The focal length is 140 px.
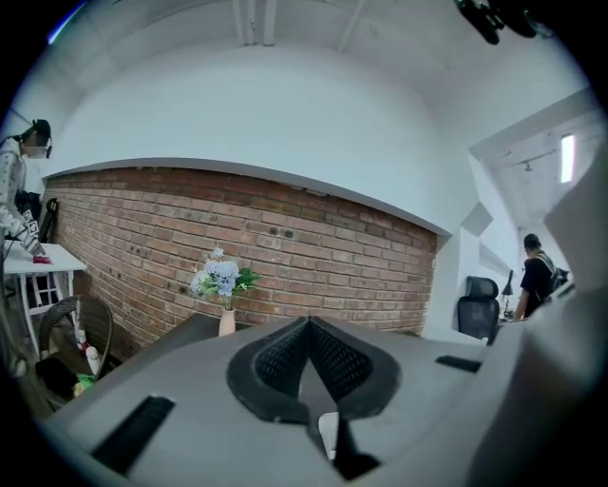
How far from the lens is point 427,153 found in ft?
2.366

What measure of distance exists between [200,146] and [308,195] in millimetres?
547

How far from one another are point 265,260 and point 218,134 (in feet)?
2.014

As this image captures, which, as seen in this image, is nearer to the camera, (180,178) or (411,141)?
(180,178)

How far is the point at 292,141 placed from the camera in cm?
54.4

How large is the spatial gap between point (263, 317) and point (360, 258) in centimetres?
56.2

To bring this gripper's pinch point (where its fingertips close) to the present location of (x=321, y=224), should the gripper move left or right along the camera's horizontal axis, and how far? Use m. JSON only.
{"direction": "right", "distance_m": 0.069}

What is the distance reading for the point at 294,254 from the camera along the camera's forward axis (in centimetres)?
65.9

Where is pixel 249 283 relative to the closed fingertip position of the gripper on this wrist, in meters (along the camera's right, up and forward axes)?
(-0.198, -0.081, 0.345)

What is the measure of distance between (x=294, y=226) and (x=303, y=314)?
42.1cm

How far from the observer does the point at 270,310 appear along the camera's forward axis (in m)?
0.620

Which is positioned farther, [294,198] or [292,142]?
[294,198]

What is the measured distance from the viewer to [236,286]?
388 millimetres

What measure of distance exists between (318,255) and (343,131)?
0.633 metres

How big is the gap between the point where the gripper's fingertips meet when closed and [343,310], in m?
0.669

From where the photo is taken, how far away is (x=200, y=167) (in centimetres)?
54.0

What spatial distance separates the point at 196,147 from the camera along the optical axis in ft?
1.528

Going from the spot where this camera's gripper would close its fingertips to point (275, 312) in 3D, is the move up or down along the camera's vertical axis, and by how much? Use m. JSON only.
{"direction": "down", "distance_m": 0.265}

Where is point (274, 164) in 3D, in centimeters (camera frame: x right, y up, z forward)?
(-12.7, 32.0, 52.4)

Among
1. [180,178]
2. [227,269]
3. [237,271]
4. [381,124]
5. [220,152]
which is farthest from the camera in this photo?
[381,124]

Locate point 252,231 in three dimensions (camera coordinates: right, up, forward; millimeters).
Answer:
(-245, 57, 630)

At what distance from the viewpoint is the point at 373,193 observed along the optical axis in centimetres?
60.2

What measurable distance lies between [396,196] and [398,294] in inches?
22.43

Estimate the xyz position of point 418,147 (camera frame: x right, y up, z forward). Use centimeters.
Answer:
(75.3, 64.4, 70.6)

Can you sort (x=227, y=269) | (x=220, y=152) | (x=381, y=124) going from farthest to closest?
(x=381, y=124), (x=220, y=152), (x=227, y=269)

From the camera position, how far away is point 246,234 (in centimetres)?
62.4

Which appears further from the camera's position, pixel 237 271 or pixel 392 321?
pixel 392 321
